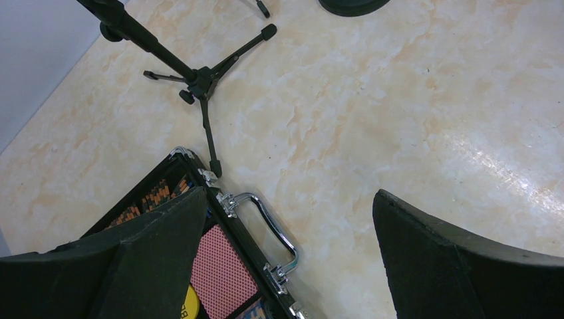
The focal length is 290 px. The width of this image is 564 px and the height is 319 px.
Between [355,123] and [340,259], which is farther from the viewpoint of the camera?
[355,123]

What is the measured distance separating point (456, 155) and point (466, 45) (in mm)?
125

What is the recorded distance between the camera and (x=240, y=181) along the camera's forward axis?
1.180ft

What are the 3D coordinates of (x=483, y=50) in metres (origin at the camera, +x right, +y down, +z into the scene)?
(0.211, -0.117, 0.305)

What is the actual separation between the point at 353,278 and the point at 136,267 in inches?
10.14

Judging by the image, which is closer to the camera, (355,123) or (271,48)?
(355,123)

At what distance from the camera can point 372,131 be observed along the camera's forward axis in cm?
32.2

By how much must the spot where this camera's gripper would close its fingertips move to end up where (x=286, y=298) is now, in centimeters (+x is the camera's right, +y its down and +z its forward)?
(0.0, 11.7, 13.1)

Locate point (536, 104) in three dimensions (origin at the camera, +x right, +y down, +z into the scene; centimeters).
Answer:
(24.5, -5.5, 27.9)

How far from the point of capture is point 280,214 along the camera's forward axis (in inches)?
13.17

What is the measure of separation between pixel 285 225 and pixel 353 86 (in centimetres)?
18.2

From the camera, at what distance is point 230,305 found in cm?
30.3

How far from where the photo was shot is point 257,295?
29.4 cm

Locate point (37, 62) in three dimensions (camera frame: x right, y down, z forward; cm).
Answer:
(-43.7, -17.0, 49.9)

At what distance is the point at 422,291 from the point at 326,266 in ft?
0.74

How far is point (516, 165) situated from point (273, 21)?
1.098 ft

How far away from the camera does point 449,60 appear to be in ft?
1.03

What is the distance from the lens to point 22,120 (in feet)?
1.74

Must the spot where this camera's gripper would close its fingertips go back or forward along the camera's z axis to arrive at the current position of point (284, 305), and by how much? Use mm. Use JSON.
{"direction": "forward", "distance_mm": 123}

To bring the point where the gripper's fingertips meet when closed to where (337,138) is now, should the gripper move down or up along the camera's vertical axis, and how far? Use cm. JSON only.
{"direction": "up", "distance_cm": 4.4}

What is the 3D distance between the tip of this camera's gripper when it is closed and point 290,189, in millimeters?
188

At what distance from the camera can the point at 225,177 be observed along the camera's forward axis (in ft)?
1.21

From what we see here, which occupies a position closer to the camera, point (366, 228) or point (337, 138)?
point (366, 228)

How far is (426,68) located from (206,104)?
10.65 inches

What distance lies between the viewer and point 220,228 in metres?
0.33
